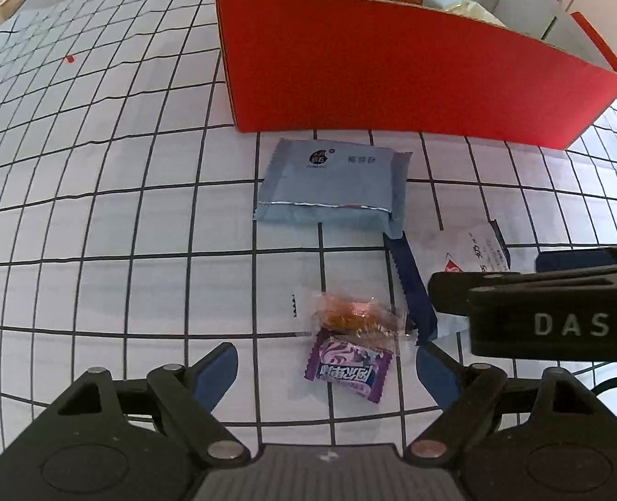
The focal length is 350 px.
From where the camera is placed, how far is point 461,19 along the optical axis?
0.13 metres

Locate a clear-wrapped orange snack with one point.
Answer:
[354,315]

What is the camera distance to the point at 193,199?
205 mm

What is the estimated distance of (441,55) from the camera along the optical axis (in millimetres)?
155

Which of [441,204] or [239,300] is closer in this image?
[239,300]

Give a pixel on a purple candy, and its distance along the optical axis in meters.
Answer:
(349,366), 0.164 meters

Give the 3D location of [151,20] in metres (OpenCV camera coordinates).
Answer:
(-0.169, -0.245, 0.279)

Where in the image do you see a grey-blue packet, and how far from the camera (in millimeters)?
[331, 179], 194 millimeters

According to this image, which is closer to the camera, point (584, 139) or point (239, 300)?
point (239, 300)

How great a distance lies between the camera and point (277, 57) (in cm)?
16.1

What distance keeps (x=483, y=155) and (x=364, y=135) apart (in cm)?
9.2

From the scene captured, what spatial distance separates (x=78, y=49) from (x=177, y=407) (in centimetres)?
39.1

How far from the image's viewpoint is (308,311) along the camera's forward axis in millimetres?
183

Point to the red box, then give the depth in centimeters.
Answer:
(400, 73), 17.2 centimeters

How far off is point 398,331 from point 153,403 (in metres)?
0.14

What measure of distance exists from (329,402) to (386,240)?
3.84 inches

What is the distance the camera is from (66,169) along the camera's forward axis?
0.21m

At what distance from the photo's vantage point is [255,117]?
209mm

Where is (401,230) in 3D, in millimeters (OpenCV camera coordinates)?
(50, -11, 183)

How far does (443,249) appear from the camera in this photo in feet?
0.59

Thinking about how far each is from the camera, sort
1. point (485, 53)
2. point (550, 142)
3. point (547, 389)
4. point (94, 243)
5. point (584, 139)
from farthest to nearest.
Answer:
point (584, 139), point (550, 142), point (94, 243), point (485, 53), point (547, 389)
